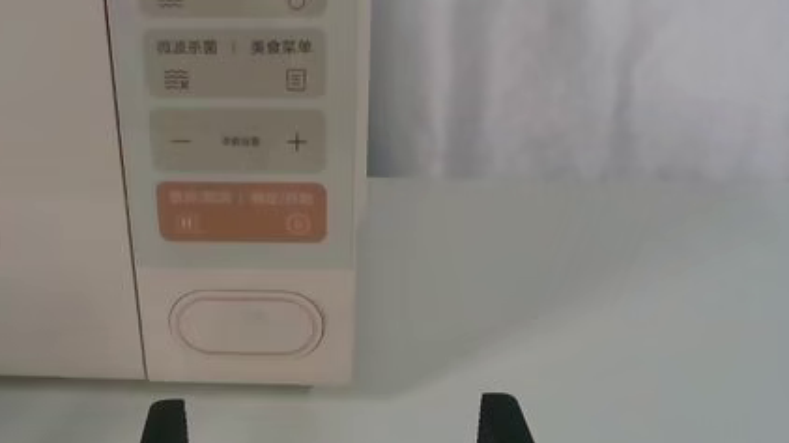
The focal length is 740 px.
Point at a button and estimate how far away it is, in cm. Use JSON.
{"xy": [245, 324], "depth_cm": 27.6}
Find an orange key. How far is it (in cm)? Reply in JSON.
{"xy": [240, 212], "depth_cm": 25.7}
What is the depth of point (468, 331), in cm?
34.1
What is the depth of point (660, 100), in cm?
56.0
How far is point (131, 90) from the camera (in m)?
0.242
